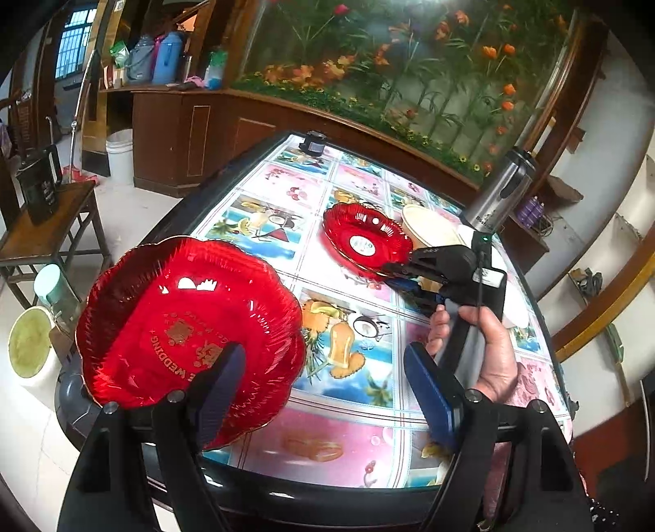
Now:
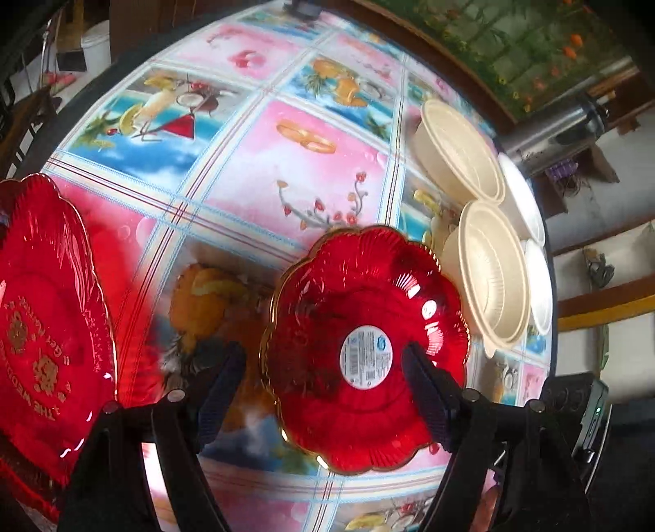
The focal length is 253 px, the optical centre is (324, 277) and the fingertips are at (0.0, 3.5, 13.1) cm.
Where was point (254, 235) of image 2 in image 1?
[334, 287]
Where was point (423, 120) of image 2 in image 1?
[404, 220]
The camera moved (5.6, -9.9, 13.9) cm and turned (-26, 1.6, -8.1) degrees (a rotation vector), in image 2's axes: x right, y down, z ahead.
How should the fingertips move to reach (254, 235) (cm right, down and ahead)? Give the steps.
Match in image 1: (334, 287)
Lens distortion: small
Without the rotation = (334, 287) rotated by (26, -1.6, 8.1) degrees = (334, 167)
Parallax in x = 334 - 254 = 80 px
Pixels from centre = 334 - 324 = 10 px
Depth = (focal length * move right - pixels from centre * move ahead) / parallax = (253 * 5.6 - 10 * 13.9) / 80 = (1416.8 - 139) / 80 = 1277.8 / 80 = 16.0 cm
Right of the camera: about -4.6 cm
Down from the camera: about -2.8 cm
From the fingertips = (right, down, depth) - fingertips = (-4.6, -2.8, 16.0) - (0.0, 3.5, 13.1) = (-4.6, -6.3, 2.9) cm
Is that point where the fingertips would close? no
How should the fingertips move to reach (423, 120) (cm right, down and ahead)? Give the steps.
Match in image 1: (404, 220)
Lens distortion: too large to triangulate
Estimated depth: about 19.7 cm
Right of the camera: about 9.7 cm
Down from the camera: about -15.3 cm
From the fingertips = (right, down, depth) - fingertips = (9.7, -15.3, 19.7) - (0.0, 3.5, 13.1) = (9.7, -18.8, 6.6) cm
Is that point where the fingertips would close? no
